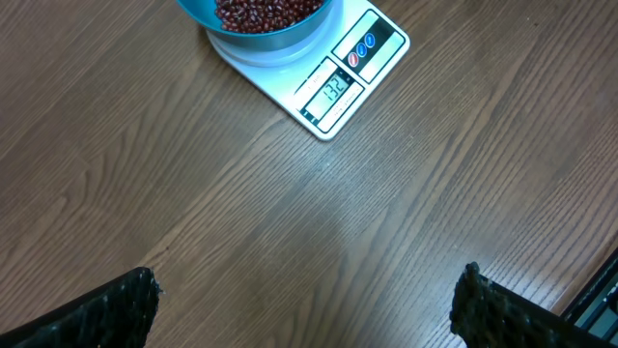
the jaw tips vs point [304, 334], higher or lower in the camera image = higher
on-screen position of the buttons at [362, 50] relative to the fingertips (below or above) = above
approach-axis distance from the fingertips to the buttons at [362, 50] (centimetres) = 30
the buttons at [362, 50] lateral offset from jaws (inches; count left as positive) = -2
